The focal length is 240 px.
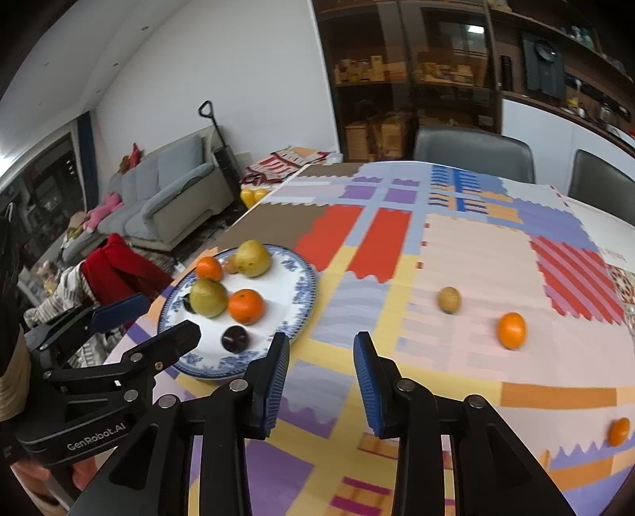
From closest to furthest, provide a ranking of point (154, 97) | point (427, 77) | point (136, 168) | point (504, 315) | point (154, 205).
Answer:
1. point (504, 315)
2. point (427, 77)
3. point (154, 205)
4. point (154, 97)
5. point (136, 168)

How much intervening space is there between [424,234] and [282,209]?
27.6 cm

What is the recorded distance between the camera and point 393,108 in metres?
1.067

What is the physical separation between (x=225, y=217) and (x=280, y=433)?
2.245 metres

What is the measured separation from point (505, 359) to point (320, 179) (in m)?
0.533

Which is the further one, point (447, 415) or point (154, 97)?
point (154, 97)

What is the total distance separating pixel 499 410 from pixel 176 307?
1.289 feet

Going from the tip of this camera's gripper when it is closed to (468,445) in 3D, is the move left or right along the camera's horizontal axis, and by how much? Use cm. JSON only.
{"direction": "right", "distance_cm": 3.9}

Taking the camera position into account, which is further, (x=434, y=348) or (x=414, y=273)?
(x=414, y=273)

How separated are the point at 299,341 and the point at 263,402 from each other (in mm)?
178

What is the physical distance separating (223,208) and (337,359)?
2.180m

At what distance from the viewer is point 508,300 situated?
225mm

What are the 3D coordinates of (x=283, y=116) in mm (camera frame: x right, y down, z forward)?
(-271, -1113, 1461)

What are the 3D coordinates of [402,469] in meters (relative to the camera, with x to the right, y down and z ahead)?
(0.020, 0.048, 0.043)

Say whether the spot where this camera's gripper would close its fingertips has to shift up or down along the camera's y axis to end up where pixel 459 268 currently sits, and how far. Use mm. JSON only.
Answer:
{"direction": "up", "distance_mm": 44}

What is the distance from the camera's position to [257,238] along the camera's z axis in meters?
0.407

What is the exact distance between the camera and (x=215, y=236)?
195.4 cm

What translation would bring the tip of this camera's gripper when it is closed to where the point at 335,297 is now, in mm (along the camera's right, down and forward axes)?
(15, -10, 150)

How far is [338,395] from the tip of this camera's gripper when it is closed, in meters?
0.095

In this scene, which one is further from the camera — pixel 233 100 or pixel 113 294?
pixel 233 100

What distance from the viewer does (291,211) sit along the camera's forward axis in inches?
18.10

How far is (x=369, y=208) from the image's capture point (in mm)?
419

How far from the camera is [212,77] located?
1.357m

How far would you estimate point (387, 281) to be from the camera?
0.283 m

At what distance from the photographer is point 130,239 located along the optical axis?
1.939 meters

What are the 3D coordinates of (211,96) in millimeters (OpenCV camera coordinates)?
(-918, -1477, 1492)

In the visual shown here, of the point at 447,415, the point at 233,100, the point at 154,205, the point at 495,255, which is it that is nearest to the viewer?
the point at 447,415
